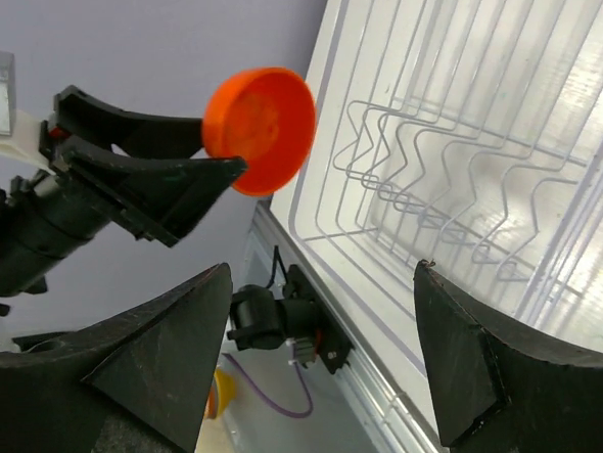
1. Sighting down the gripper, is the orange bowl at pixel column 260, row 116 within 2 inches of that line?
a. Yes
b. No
b.
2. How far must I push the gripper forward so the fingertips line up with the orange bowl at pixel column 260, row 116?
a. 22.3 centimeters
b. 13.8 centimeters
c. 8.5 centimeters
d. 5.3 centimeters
a.
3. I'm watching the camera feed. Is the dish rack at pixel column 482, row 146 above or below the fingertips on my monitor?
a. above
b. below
a.
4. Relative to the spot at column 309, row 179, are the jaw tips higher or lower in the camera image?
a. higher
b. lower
b.
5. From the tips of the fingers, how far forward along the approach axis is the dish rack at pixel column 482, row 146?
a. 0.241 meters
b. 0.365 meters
a.
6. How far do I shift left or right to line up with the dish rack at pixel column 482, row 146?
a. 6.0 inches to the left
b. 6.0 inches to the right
b.
